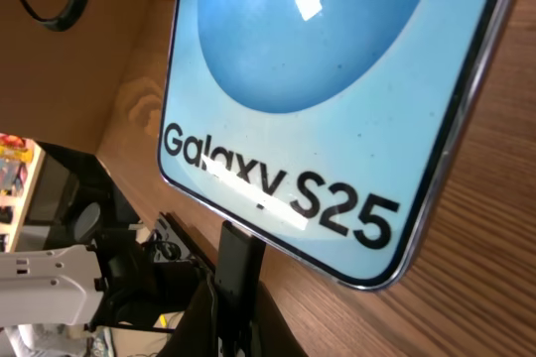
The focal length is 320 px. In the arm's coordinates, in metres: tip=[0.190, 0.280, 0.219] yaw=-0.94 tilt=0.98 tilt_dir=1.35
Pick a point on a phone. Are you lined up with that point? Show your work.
Phone: pixel (321, 87)
Where the gripper would land, going straight down: (437, 273)
Offset right in the image ≈ 0.045 m (as if seen from straight overhead; perspective puts the point's pixel left of the landing spot)
Offset up in the image ≈ 0.040 m
Image right, in the arm's axes = (cos(yaw), sin(yaw)) = (cos(-0.94), sin(-0.94)) = (0.590, -0.808)
Image up, in the arm's axes = (-sin(yaw), cos(yaw)) = (0.808, 0.590)
Move = offset right * image right + offset up * image up = 0.045 * (0.590, -0.808) + 0.040 * (0.808, 0.590) = (0.059, -0.013) m
New position = tip + move = (0.190, 0.280) + (0.059, -0.013) = (0.249, 0.267) m
Distance to move = sqrt(0.059^2 + (-0.013)^2) = 0.060 m
Lined up (within 0.02 m)? 0.060 >= 0.02, so no
